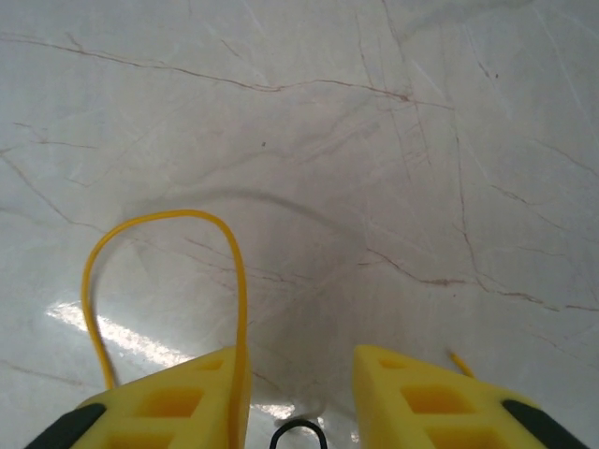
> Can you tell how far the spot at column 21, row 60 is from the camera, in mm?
~109 millimeters
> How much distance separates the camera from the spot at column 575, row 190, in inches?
~4 inches
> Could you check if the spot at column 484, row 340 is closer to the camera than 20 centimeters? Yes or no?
Yes
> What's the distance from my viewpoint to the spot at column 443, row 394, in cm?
~7 centimeters
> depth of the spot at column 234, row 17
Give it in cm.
~11 centimeters
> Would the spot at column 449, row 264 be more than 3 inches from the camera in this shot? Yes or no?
Yes
